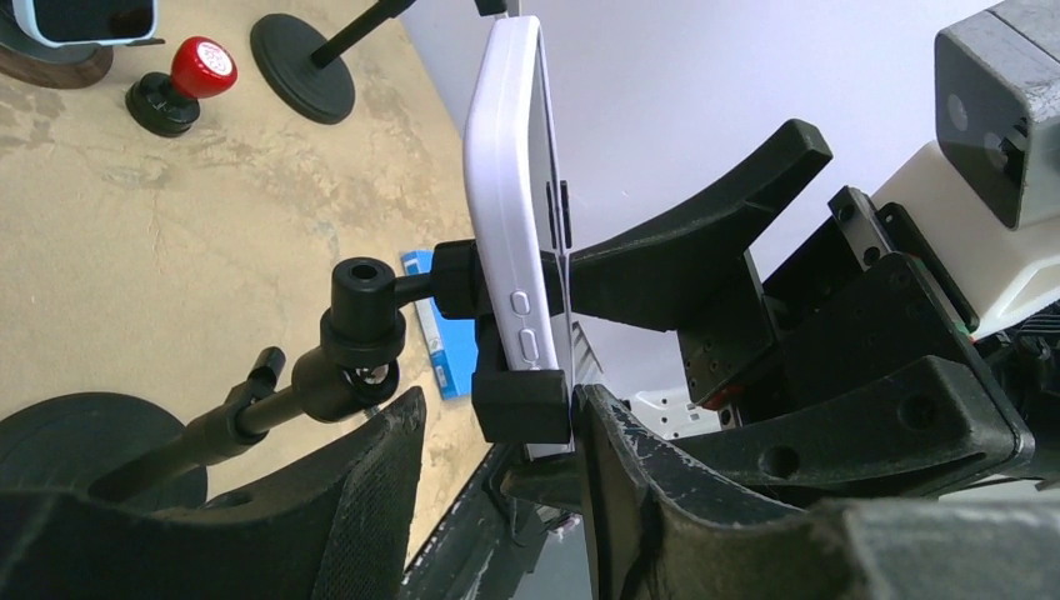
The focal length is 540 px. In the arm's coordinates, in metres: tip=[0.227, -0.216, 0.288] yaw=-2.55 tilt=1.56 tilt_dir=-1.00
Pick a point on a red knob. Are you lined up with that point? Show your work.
Red knob: at (204, 74)
Where the gripper would land if it went straight down: (68, 561)
Offset right in the picture ≈ -0.091 m (measured in the arm's xy plane; from this camera angle, the point appears right of the landing spot)
Offset up in the picture ≈ 0.267 m
Picture right, in the arm's axes = (cos(yaw), sin(yaw)) = (cos(-2.55), sin(-2.55)) = (-0.830, -0.558)
Picture up, in the arm's axes = (-sin(yaw), cos(yaw)) = (0.558, -0.830)
Move = offset right × picture right + offset up × picture up = -0.091 × (-0.830, -0.558) + 0.267 × (0.558, -0.830) = (0.225, -0.171) m
Target = tip + move = (0.227, -0.216) + (0.225, -0.171) = (0.452, -0.387) m
Distance to move = √(0.225² + (-0.171)²) = 0.283 m
Lined up (within 0.02 m)? 0.283 ≥ 0.02, so no
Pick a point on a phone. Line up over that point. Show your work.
Phone: at (60, 31)
Where the gripper would land if it went straight down: (68, 561)
Offset right in the picture ≈ -0.151 m
Offset up in the picture ≈ 0.229 m
Picture right, in the arm's axes = (cos(yaw), sin(yaw)) = (cos(-2.55), sin(-2.55)) = (-0.830, -0.558)
Picture up, in the arm's axes = (-sin(yaw), cos(yaw)) = (0.558, -0.830)
Move = offset right × picture right + offset up × picture up = -0.151 × (-0.830, -0.558) + 0.229 × (0.558, -0.830) = (0.253, -0.106) m
Target = tip + move = (0.227, -0.216) + (0.253, -0.106) = (0.480, -0.322) m
Distance to move = √(0.253² + (-0.106)²) = 0.274 m
Lined up already (within 0.02 m)? 0.274 ≥ 0.02, so no
